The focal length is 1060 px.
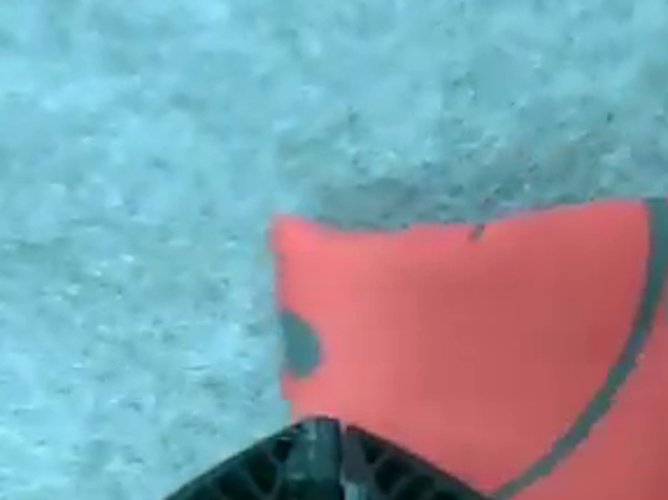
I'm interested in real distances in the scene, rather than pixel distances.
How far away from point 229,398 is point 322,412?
19 mm

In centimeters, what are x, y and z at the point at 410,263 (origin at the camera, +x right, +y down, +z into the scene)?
(1.1, 0.2, 14.5)

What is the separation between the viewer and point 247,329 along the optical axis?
0.16 meters

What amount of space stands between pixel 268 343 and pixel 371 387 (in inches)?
0.80

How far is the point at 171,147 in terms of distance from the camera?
0.15 metres

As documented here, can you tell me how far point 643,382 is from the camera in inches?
5.62

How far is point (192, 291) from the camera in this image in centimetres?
15.9

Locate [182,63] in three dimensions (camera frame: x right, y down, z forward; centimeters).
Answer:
(-2.1, -2.6, 14.8)

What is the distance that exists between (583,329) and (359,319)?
0.101 feet

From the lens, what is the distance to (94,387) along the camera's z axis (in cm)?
16.5

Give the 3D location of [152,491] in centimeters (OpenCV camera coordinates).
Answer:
(-2.9, 3.9, 17.0)

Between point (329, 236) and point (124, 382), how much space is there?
0.04m

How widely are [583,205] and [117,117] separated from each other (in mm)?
66

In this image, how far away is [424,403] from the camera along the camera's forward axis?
148mm

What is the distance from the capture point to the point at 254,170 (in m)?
0.15

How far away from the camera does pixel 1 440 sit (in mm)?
169

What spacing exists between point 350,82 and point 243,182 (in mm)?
21

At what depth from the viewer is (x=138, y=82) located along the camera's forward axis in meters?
0.15
